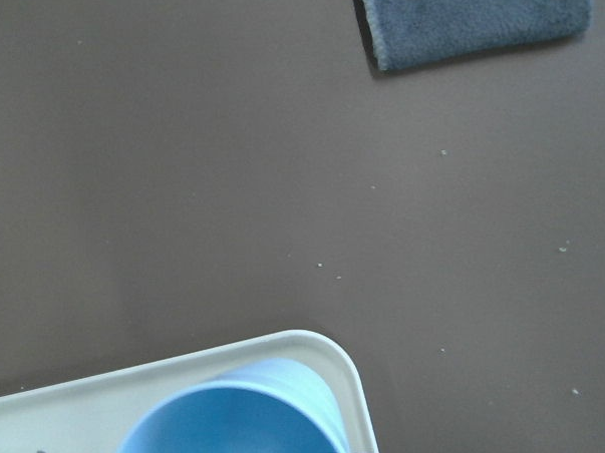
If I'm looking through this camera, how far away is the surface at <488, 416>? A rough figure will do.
10 in
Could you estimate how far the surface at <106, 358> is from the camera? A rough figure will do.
11 in
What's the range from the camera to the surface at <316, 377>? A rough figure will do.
10 in
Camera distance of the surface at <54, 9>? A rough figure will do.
12 in
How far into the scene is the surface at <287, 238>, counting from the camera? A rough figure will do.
11 in
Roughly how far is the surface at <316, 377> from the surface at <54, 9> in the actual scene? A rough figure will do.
11 in
